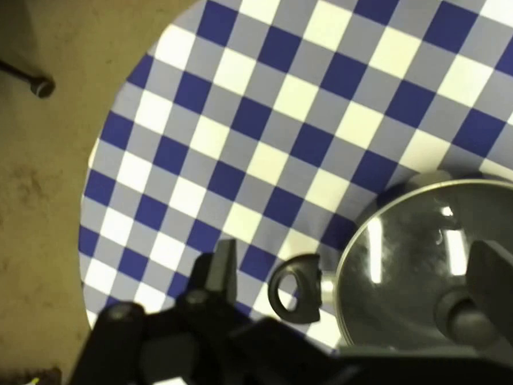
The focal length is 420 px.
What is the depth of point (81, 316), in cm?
163.4
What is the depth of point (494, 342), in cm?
37.4
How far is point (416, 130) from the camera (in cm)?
47.9
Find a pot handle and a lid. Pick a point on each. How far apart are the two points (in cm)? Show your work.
Pot handle: pixel (300, 268), depth ≈ 44.4 cm
Lid: pixel (407, 309), depth ≈ 45.0 cm
Gap across the image ≈ 12.3 cm
Depth gap = 45.0 − 44.4 = 0.6 cm
Total distance = √(gap across the image² + depth gap²) = √(12.3² + 0.6²) = 12.3 cm
